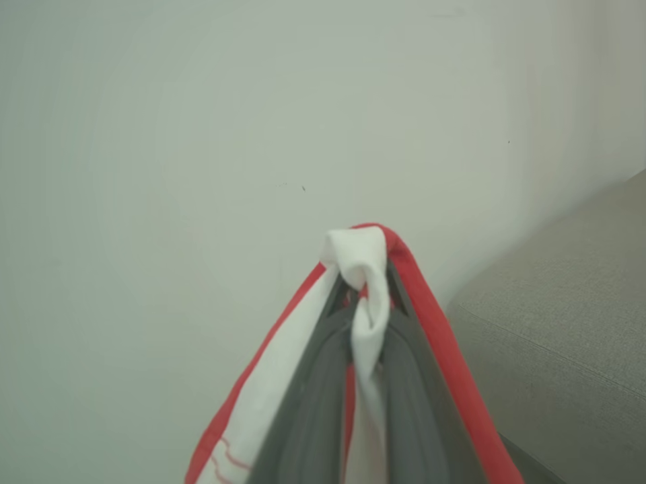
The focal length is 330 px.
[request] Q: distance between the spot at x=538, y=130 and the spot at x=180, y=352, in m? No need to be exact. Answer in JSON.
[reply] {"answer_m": 0.98}
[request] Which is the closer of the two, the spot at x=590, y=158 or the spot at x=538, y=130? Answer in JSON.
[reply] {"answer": "spot at x=538, y=130"}
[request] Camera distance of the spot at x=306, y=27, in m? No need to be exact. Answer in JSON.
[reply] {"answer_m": 0.53}
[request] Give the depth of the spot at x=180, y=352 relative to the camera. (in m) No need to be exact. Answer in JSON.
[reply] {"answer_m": 0.55}
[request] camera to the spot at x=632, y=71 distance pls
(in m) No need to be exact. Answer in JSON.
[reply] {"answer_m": 0.95}
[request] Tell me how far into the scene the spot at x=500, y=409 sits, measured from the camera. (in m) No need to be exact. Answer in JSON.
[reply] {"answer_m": 0.51}
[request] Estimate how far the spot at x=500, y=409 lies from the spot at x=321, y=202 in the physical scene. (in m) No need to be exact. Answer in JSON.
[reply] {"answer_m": 0.48}
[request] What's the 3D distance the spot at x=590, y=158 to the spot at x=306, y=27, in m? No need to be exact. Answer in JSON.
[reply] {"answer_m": 0.98}
